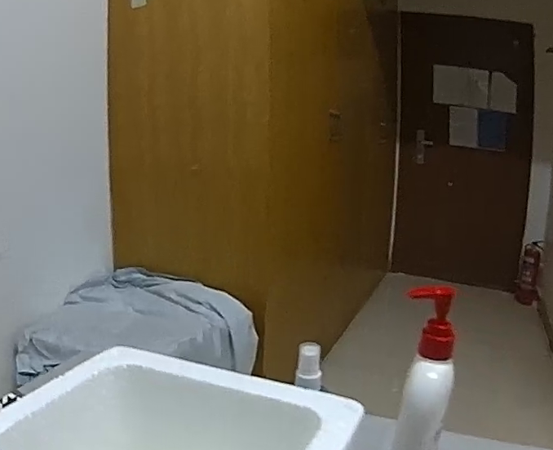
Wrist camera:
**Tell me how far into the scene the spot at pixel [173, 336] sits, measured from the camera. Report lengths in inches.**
50.4 in

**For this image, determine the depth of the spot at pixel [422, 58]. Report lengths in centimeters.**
360.0 cm

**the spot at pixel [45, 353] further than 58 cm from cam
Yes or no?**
Yes

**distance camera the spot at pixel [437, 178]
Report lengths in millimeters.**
3701 mm

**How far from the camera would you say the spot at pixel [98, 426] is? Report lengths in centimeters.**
28.1 cm

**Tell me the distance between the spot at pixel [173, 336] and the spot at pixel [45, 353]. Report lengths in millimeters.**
366 mm

